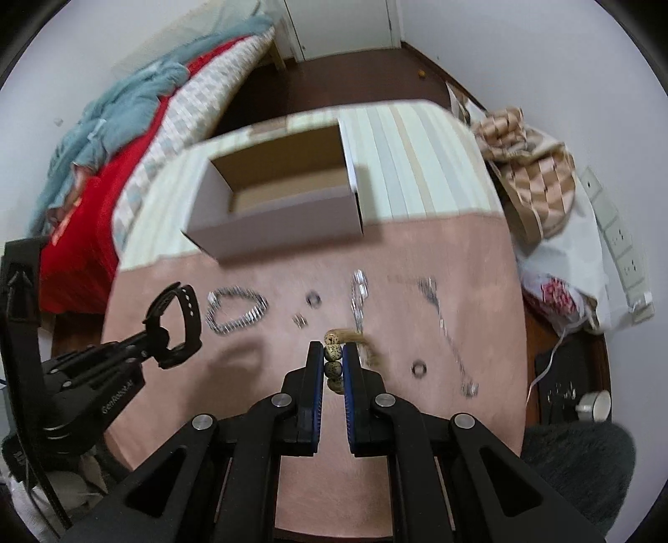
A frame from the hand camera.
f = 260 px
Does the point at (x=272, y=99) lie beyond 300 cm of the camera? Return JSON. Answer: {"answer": false}
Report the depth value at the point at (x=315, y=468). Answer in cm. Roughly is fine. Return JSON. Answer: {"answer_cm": 19}
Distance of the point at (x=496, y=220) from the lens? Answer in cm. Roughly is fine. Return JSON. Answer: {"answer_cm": 25}
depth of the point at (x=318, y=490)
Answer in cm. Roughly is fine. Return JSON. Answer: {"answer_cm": 18}
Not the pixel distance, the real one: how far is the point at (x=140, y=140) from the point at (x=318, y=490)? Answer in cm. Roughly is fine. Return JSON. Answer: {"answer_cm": 82}
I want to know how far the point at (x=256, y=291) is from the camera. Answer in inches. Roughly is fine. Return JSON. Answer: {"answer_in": 11}
